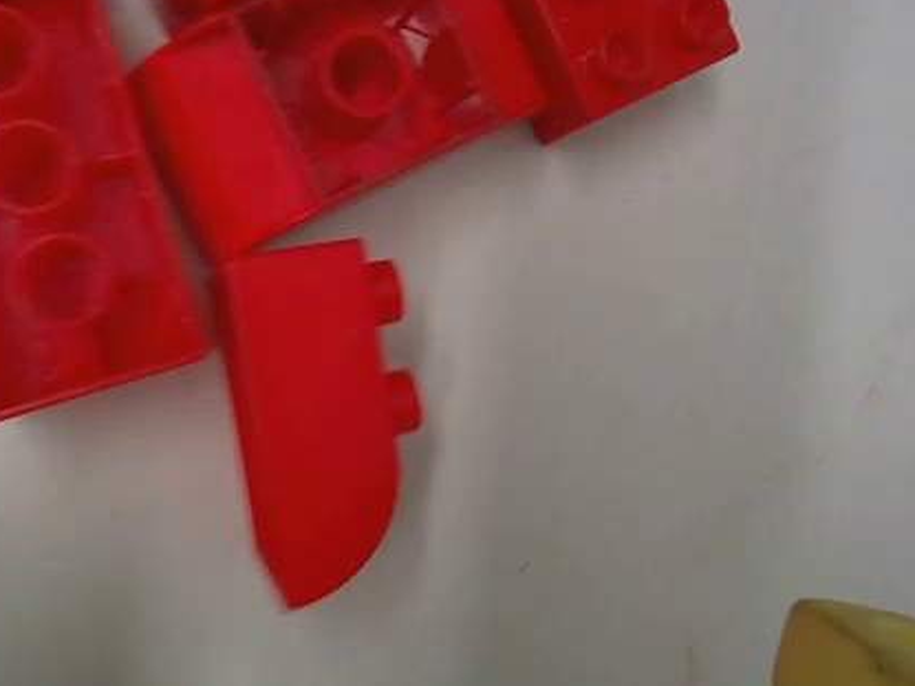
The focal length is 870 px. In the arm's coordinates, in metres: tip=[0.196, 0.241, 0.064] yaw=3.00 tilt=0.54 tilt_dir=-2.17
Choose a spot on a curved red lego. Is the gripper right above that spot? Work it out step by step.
Curved red lego: at (314, 437)
Where the gripper would land: (321, 583)
Offset right in the picture: about -0.001 m
Offset up in the picture: about 0.019 m
Picture right, in the arm's axes = (cos(yaw), sin(yaw)) = (cos(3.00), sin(3.00)) = (-0.990, 0.141)
Picture up, in the arm's axes = (-sin(yaw), cos(yaw)) = (-0.141, -0.990)
Move = offset right * picture right + offset up * picture up = -0.001 * (-0.990, 0.141) + 0.019 * (-0.141, -0.990) = (-0.002, -0.019) m
Target = tip + move = (0.196, 0.241) + (-0.002, -0.019) = (0.194, 0.222) m
Distance to move = sqrt((-0.002)^2 + (-0.019)^2) = 0.019 m
Lined up (within 0.02 m)? 0.019 < 0.02, so yes
